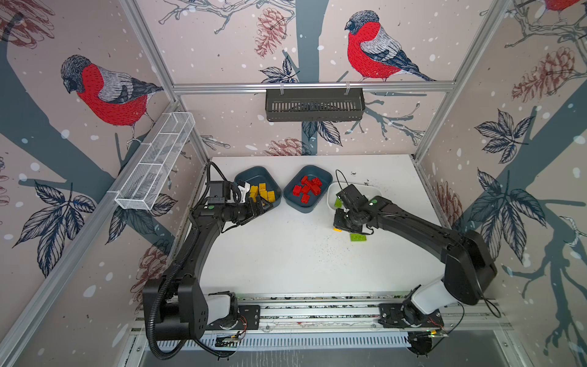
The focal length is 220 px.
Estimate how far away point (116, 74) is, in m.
0.71
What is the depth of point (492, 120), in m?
0.78
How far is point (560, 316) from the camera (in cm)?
58.8
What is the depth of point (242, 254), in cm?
89.4
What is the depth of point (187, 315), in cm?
40.4
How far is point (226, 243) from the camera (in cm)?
91.8
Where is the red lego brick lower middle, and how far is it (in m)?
(315, 181), 1.112 m
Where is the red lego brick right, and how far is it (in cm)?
(315, 188), 107.8 cm
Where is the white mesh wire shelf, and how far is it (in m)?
(155, 159), 0.810 m
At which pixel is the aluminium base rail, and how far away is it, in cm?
(351, 318), 75.4 cm
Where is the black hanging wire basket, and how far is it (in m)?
(282, 105), 0.974 m
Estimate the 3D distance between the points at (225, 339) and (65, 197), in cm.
60.1
